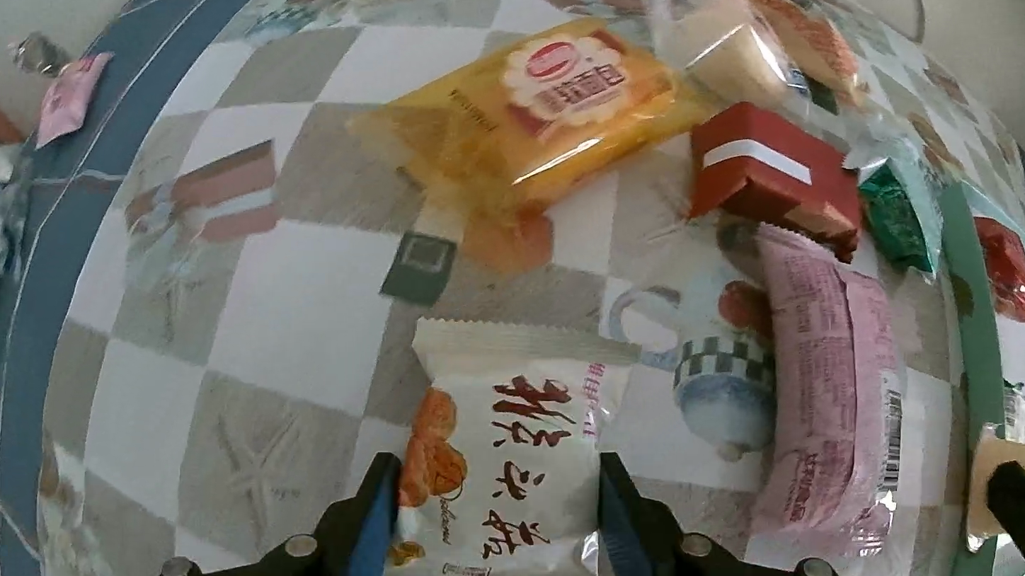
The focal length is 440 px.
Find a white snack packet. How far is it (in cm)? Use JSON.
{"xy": [496, 521], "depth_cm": 10.3}
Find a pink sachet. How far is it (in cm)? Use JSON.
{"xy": [834, 477], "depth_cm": 8.8}
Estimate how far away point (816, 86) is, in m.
0.162
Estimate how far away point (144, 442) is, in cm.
12.8
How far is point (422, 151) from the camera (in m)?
0.112
